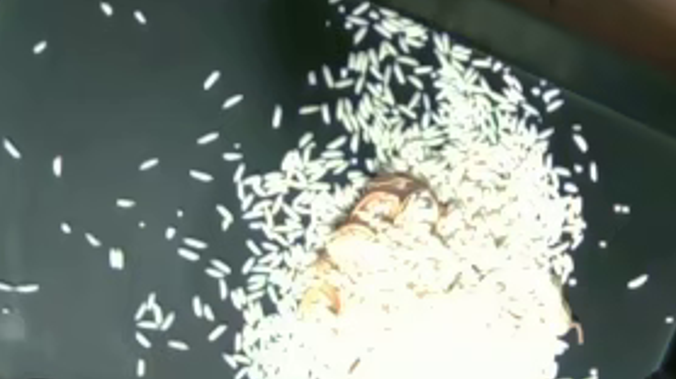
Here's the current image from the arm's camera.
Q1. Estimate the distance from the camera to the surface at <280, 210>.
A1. 254 mm

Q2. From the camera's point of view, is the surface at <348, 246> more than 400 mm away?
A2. no

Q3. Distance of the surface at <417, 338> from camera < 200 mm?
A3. no

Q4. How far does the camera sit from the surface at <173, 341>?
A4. 256 mm

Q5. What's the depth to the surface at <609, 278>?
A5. 270 mm

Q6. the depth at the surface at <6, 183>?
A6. 244 mm

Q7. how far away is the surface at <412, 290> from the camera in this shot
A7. 258 mm

